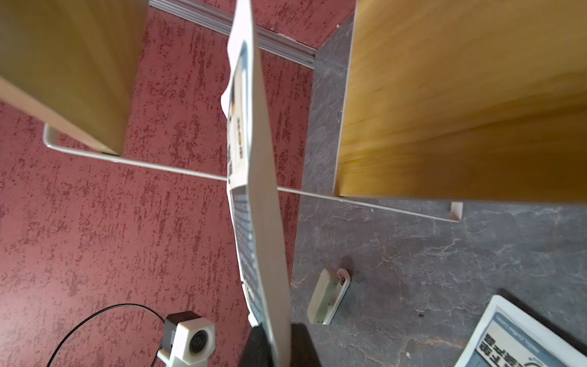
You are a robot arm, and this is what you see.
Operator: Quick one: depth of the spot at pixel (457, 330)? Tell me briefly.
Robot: About 11.0 inches.
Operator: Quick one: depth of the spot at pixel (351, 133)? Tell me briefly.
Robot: About 8.6 inches.
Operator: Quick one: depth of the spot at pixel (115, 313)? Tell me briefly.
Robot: About 20.4 inches.
